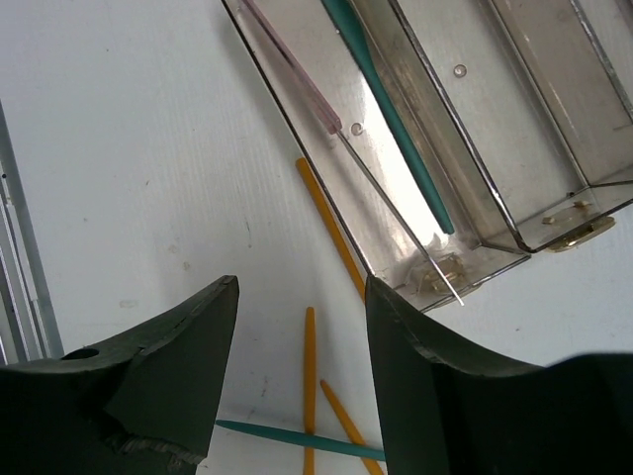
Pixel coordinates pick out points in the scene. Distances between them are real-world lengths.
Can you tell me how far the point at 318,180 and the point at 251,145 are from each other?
0.173 ft

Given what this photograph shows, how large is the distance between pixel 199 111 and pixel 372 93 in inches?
4.71

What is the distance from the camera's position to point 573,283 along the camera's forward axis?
26.2 cm

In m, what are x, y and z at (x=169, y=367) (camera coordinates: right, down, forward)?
(-0.032, 0.027, 0.083)

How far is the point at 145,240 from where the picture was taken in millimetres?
275

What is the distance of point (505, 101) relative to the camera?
0.256 meters

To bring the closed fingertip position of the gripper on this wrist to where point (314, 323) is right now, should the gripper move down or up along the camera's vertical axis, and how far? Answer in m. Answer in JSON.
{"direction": "down", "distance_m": 0.039}

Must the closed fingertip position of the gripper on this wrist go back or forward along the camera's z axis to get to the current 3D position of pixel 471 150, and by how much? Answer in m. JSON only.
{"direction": "forward", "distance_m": 0.053}

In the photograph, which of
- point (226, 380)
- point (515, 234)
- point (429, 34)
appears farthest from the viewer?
point (226, 380)

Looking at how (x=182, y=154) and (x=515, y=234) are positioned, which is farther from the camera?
(x=182, y=154)

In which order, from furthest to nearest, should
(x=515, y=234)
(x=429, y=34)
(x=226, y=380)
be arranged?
(x=226, y=380), (x=429, y=34), (x=515, y=234)

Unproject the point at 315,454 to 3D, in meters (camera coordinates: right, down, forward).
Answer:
(-0.001, 0.152, 0.277)

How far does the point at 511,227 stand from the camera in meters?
0.203

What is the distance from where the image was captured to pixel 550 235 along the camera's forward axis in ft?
0.676

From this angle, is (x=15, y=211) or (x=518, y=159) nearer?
(x=518, y=159)

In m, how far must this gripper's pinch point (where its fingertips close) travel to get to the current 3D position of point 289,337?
0.135

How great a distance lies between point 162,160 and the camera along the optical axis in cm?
27.2

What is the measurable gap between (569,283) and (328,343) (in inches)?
6.68

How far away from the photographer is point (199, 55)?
0.266 metres

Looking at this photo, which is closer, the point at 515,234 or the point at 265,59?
the point at 515,234

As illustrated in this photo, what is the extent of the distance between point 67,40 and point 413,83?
0.242 m

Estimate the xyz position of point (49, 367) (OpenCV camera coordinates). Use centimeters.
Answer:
(-4.4, 2.0, 6.3)

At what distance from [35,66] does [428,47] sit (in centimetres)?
27.6

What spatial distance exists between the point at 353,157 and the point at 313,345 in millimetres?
133

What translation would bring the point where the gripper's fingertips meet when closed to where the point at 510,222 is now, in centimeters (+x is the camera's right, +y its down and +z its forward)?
(10.8, -2.8, 5.3)

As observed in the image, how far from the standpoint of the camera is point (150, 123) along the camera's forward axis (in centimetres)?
27.0

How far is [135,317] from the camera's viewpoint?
0.915ft
